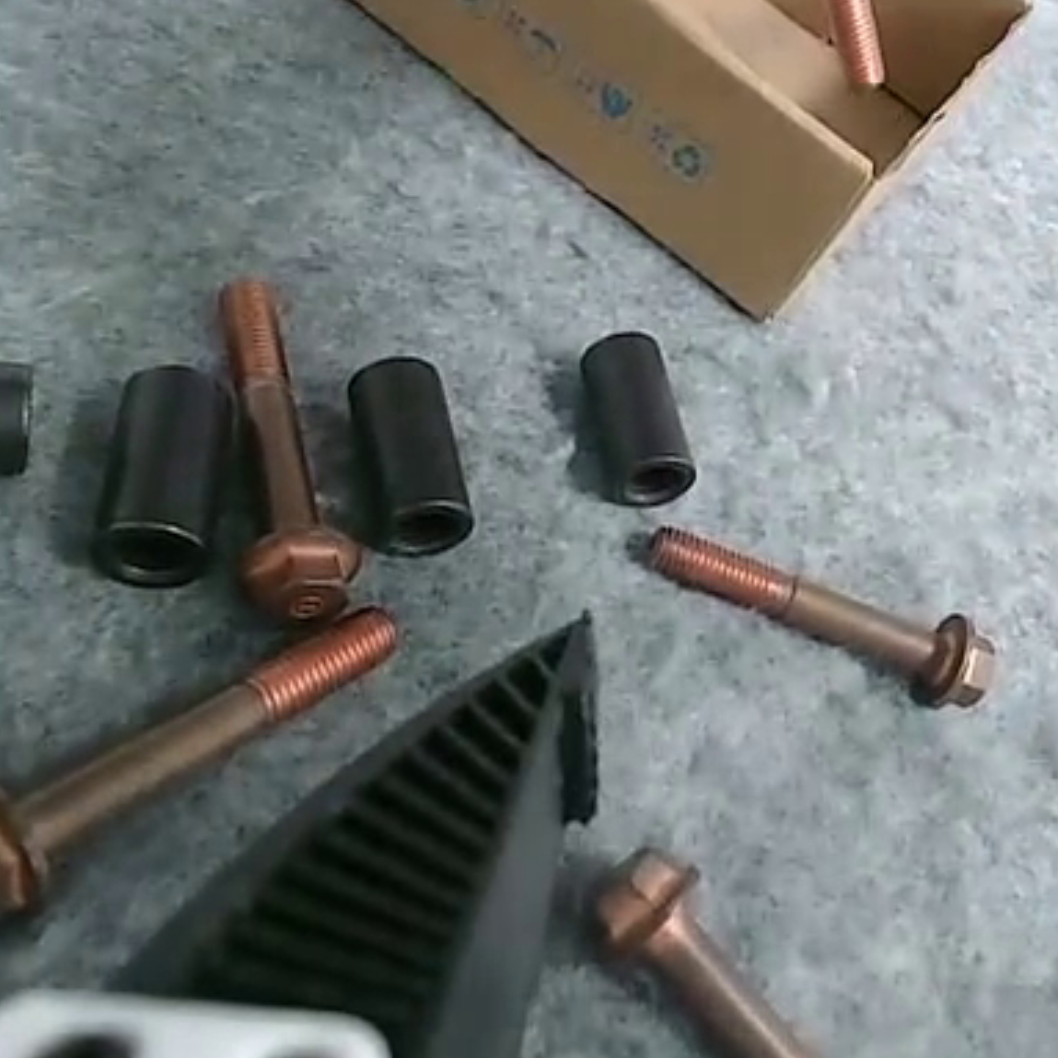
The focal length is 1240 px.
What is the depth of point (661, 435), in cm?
25.5
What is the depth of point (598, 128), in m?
0.305
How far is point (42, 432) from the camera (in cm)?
21.1
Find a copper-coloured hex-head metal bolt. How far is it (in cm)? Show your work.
Pixel: (946, 658)
Opposite edges: (661, 574), (994, 675)
Apparent span = sqrt((994 - 661)^2 + (675 - 574)^2) = 348 px
Physical span: about 7.2 cm
Distance = focal length * physical span / apparent span = 1240 * 7.2 / 348 = 25.7 cm
